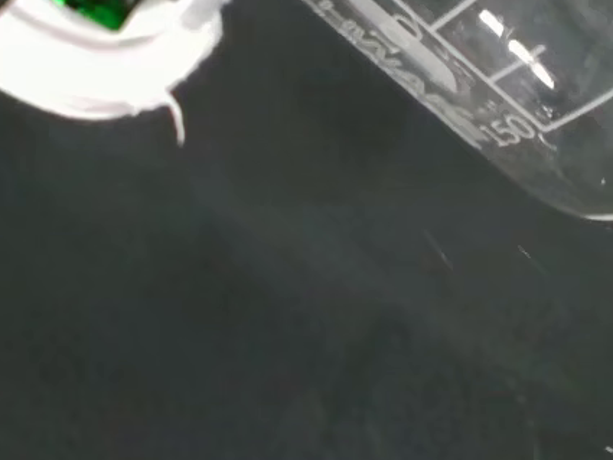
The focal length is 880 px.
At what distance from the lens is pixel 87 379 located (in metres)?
0.253

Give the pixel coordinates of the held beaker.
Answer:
[534,25]

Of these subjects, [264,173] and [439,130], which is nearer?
[264,173]

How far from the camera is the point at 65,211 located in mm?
259

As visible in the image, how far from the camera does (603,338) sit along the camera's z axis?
0.323m

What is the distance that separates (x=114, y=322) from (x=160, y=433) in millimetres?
35

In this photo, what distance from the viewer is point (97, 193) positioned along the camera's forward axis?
263 millimetres

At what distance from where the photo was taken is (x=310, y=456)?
273 mm

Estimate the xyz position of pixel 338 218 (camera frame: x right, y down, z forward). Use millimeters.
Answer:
(11, -4, 292)

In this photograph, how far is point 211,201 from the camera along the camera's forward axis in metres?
0.276

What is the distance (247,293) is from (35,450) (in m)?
0.075

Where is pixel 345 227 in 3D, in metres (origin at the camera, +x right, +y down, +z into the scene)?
(0.013, -0.001, 0.292)

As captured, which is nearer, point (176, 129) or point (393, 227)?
point (176, 129)

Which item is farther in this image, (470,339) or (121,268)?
(470,339)

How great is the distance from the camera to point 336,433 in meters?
0.278

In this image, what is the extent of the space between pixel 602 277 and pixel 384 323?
0.092 m

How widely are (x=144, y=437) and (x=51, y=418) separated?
0.087ft

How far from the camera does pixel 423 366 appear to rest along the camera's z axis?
0.293m
